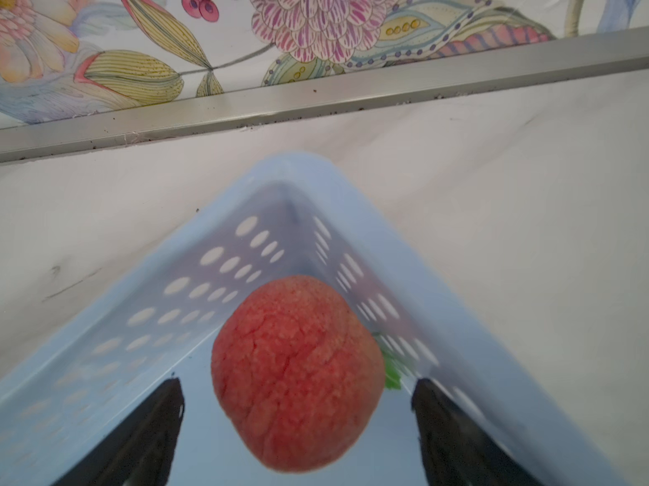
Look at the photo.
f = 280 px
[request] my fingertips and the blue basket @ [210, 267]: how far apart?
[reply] roughly 5.1 centimetres
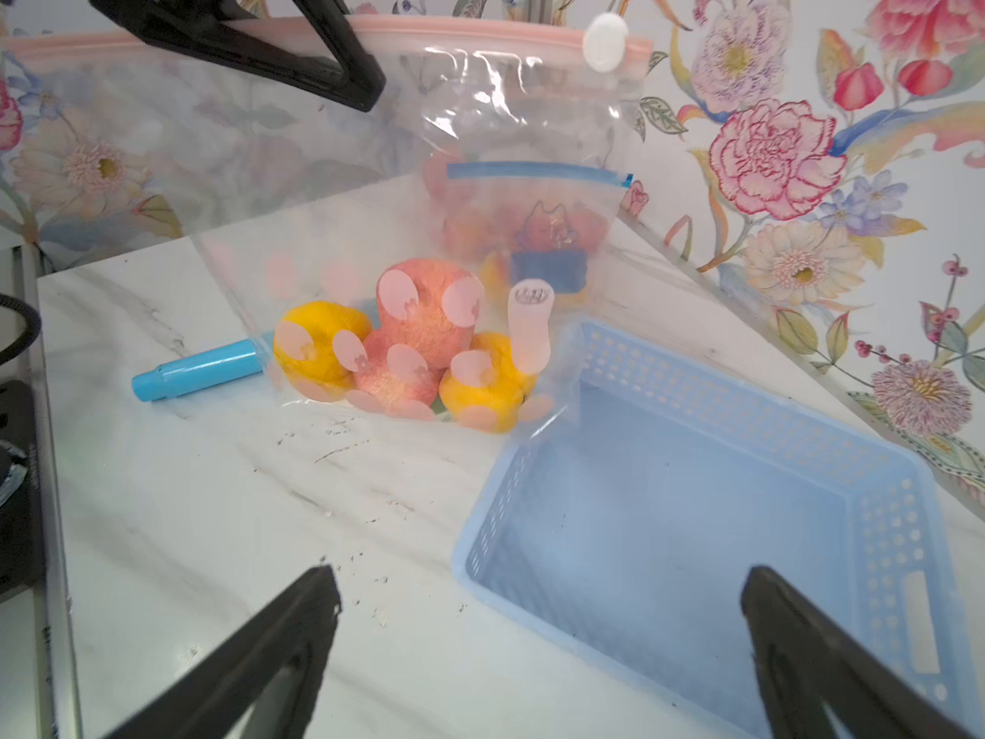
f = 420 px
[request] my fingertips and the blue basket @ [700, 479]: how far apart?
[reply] roughly 36.8 centimetres
